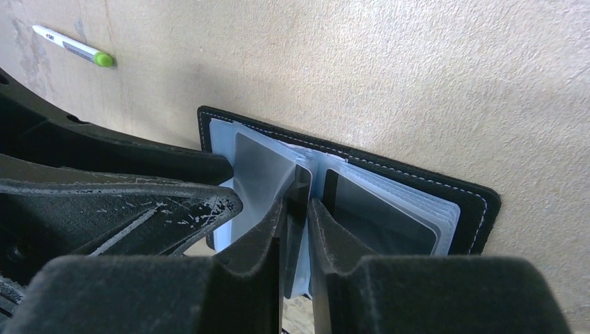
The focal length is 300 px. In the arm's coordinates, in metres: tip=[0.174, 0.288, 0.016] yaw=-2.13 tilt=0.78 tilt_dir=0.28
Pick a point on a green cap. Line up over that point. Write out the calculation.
Green cap: at (103, 59)
Going straight down, the gripper lands at: (297, 202)
Gap right in the image ≈ -0.174 m
Gap up in the image ≈ 0.062 m
Image right, in the arm's axes = (cos(yaw), sin(yaw)) = (cos(-2.13), sin(-2.13)) = (-0.531, -0.848)
Image up, in the arm's axes = (-sin(yaw), cos(yaw)) = (0.848, -0.531)
Move = gap right × image right + gap up × image up = -0.174 × (-0.531, -0.848) + 0.062 × (0.848, -0.531) = (0.145, 0.115) m
Goal = tip + move = (0.174, 0.288) + (0.145, 0.115) = (0.319, 0.403) m
Length of the move = √(0.145² + 0.115²) = 0.185 m
Lined up to begin with (within 0.02 m)? 0.185 ≥ 0.02, so no
